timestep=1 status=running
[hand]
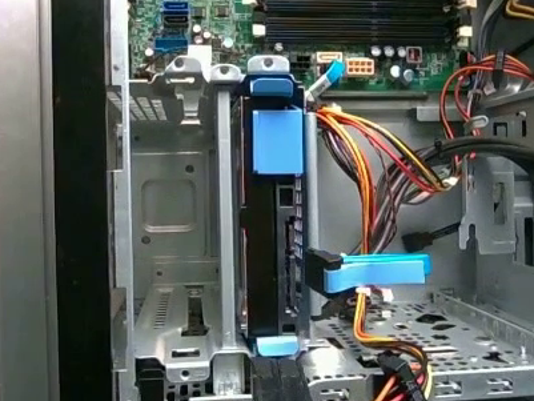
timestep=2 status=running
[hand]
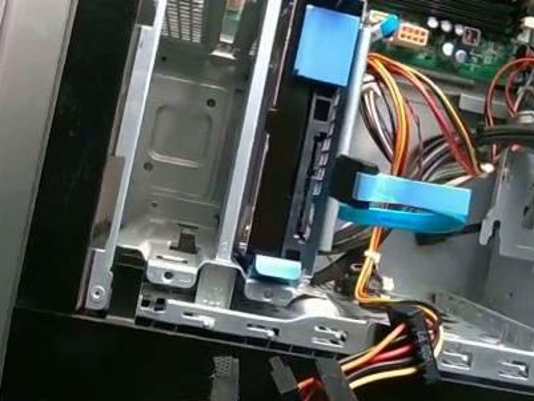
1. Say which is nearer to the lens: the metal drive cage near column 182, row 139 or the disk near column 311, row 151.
the disk
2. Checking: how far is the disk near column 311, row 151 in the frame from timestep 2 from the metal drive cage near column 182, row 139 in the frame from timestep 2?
16.0cm
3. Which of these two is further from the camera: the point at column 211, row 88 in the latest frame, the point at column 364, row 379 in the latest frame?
the point at column 211, row 88 in the latest frame
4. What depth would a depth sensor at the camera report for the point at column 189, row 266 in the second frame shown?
18.9cm
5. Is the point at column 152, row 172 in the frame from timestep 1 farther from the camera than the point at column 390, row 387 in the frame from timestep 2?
yes
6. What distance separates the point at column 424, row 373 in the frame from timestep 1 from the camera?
21.1cm
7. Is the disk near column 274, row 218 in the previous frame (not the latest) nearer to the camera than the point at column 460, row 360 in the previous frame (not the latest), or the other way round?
the disk near column 274, row 218 in the previous frame (not the latest)
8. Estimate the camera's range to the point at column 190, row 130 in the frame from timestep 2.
33.8cm
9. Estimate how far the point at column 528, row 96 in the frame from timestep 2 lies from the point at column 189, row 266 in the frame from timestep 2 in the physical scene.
25.8cm
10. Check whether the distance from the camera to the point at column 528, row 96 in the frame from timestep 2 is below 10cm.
no
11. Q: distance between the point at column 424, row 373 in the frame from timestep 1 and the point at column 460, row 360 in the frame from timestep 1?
6.3cm
